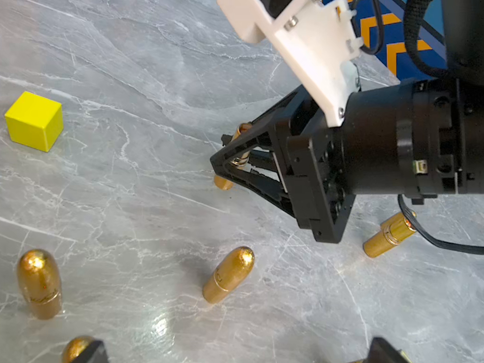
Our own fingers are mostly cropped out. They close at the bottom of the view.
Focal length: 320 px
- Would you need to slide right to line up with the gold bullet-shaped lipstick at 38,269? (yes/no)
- No.
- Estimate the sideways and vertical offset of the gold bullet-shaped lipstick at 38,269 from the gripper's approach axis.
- Go 9.9 centimetres to the left and 2.0 centimetres down.
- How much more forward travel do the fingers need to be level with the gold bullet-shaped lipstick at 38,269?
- That'd be 5.7 centimetres.
